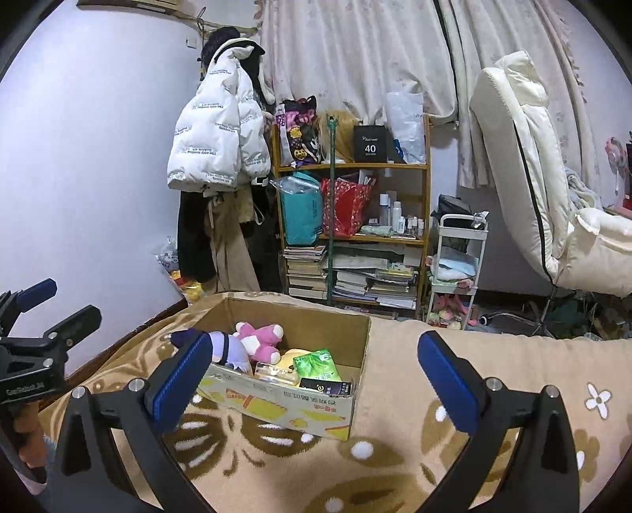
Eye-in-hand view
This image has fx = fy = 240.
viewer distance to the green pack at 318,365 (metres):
0.311
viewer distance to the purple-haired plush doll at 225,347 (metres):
0.277
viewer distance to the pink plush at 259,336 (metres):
0.359
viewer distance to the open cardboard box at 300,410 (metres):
0.239
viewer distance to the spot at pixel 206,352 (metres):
0.096
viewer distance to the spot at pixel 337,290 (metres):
1.187
